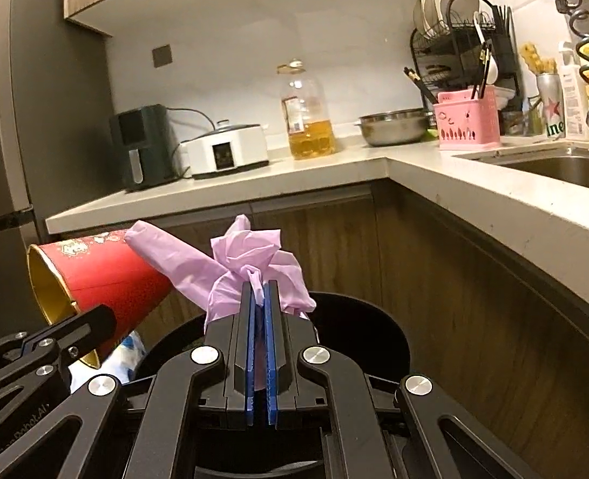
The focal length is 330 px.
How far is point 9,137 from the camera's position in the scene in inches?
24.54

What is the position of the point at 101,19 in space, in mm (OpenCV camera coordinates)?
(-735, -854, 900)

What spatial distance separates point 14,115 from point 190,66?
745 millimetres

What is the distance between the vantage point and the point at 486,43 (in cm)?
49.1

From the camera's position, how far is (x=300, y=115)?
1.006 meters

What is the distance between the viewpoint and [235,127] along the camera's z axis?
38.49 inches

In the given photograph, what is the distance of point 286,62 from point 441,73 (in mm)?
613

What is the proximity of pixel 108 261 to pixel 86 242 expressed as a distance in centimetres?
2.0

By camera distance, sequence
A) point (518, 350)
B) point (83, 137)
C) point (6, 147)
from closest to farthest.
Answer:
point (518, 350) < point (6, 147) < point (83, 137)

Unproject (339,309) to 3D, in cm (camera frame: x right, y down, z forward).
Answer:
(4.5, 7.0, 32.0)

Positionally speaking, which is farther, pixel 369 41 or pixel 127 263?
pixel 369 41

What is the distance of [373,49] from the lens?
1128 millimetres

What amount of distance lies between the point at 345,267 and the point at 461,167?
0.440m

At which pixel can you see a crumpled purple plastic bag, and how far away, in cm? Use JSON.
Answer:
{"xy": [246, 267], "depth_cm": 12.7}

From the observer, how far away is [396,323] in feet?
0.837

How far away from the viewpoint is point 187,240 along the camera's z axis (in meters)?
0.802

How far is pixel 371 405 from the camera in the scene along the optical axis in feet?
0.220

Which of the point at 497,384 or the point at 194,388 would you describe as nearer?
the point at 194,388
